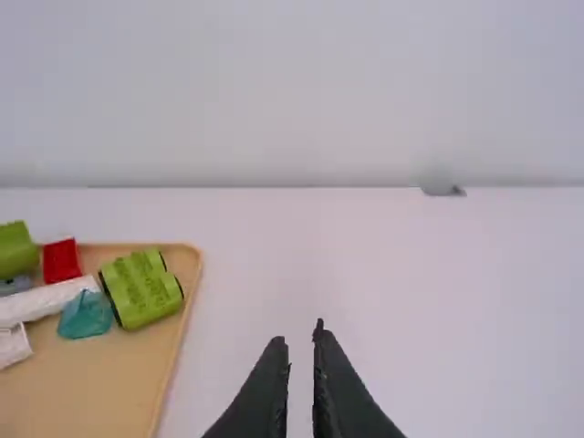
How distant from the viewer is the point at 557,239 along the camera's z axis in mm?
461

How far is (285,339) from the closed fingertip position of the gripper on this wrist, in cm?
24.1

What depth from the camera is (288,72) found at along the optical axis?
0.50 meters

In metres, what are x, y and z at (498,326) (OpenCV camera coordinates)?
(0.191, 0.100, 0.340)

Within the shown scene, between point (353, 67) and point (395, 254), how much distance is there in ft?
0.89

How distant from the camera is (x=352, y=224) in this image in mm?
483

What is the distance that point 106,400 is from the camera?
271 mm

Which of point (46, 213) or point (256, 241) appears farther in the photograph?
point (46, 213)

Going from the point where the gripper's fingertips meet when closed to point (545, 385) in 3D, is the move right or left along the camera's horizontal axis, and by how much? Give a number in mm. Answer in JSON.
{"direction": "right", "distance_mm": 201}

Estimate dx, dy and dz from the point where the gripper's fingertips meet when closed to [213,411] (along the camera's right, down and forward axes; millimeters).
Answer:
(-66, 109, 174)

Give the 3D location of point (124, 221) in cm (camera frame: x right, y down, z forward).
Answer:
(-23.8, -0.2, 48.2)

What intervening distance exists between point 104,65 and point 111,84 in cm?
2.6

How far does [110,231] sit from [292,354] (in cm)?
30.1

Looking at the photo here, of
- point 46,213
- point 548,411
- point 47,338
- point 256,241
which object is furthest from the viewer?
point 46,213

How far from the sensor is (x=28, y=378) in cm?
28.5

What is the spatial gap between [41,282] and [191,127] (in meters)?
0.29

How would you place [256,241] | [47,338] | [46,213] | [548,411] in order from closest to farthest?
1. [548,411]
2. [47,338]
3. [256,241]
4. [46,213]

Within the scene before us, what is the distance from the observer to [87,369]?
0.29 m

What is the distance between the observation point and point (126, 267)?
35.6 cm

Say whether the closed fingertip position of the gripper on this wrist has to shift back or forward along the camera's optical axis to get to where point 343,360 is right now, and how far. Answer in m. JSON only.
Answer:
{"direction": "back", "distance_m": 0.020}

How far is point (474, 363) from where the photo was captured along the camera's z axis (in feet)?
1.00

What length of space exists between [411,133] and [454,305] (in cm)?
29.8

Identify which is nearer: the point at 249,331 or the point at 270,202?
the point at 249,331

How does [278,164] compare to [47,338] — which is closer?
[47,338]

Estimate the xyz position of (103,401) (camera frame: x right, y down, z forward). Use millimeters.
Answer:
(-150, 137, 270)

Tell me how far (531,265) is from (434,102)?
0.27 m

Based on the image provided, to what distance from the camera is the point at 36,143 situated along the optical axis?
544 millimetres
